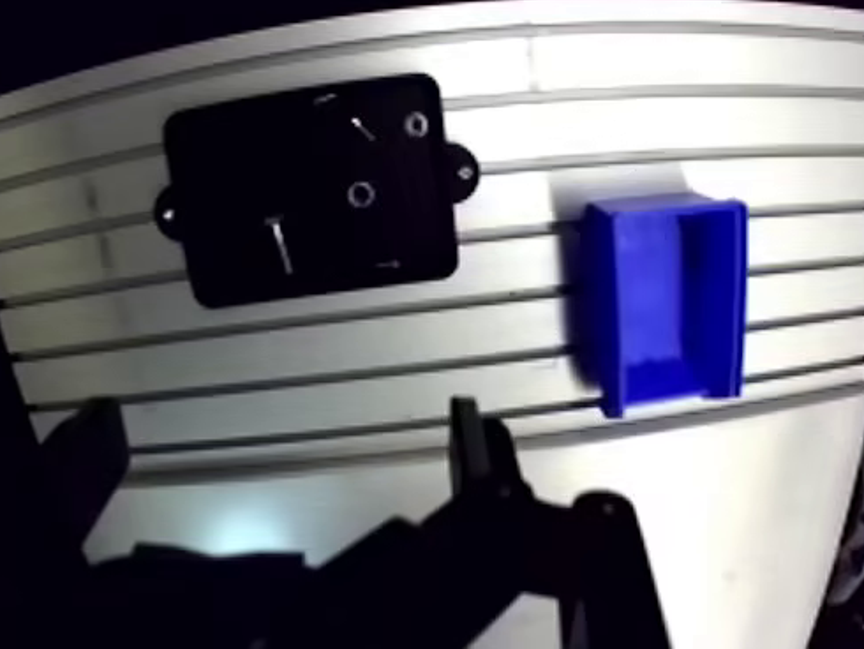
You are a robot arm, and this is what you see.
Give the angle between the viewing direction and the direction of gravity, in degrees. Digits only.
19
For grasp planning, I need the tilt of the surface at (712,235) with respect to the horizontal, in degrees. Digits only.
84
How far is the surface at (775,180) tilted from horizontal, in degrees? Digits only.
0
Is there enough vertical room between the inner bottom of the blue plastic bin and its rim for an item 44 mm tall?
yes
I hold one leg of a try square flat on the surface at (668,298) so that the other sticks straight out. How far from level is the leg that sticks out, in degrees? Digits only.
89
